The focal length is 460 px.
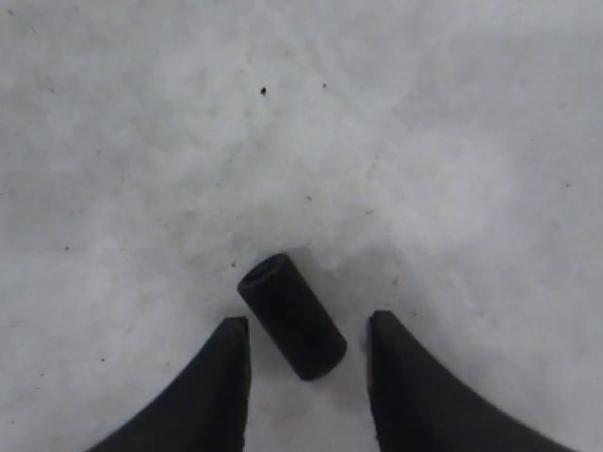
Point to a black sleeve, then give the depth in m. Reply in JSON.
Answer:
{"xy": [293, 315], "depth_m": 0.131}

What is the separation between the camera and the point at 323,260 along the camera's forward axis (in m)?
0.144

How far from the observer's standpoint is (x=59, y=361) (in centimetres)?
15.5

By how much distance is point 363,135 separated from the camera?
0.445 ft

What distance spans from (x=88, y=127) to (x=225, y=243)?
0.174 feet

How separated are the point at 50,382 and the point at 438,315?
131 millimetres

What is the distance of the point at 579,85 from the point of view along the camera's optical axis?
13.0 cm

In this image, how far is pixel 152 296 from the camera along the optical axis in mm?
148

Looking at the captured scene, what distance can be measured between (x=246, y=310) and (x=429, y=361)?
0.072 meters

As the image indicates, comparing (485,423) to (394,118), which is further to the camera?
(394,118)

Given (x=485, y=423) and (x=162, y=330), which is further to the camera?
(x=162, y=330)

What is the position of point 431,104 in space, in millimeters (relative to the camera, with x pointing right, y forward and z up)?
(36, 133, 29)

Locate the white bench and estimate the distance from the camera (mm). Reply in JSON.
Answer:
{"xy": [452, 141], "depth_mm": 135}

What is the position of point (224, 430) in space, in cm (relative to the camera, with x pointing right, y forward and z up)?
(-1.5, 8.7, -4.2)

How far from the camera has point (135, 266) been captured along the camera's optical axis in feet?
0.480

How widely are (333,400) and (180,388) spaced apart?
0.088 m

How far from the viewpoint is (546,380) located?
14.9cm

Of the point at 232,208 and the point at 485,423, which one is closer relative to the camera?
the point at 485,423

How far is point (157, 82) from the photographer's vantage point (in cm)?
13.5
